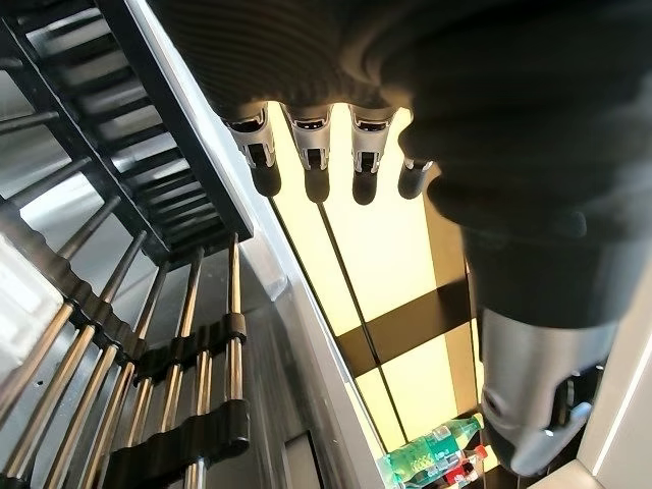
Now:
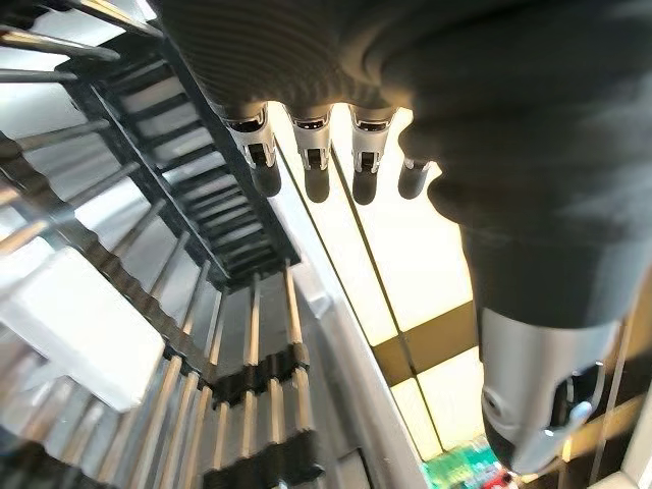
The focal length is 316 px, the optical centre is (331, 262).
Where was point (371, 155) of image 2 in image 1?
on the gripper
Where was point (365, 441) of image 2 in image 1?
[314, 422]
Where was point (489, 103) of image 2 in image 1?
on the gripper
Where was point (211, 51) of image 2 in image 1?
on the gripper
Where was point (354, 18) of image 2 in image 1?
on the gripper
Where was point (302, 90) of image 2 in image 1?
on the gripper
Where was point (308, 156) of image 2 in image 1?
on the gripper
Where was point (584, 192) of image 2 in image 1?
on the gripper
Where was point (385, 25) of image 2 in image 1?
on the gripper
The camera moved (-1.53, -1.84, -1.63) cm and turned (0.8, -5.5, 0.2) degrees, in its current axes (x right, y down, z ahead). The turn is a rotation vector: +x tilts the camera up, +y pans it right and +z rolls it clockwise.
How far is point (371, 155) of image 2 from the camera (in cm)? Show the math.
Match in image 1: it moves with the camera, so can't triangulate
Depth by eye ≈ 14.7 cm
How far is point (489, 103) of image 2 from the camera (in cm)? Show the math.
Match in image 1: it moves with the camera, so can't triangulate
Depth by eye ≈ 4.6 cm
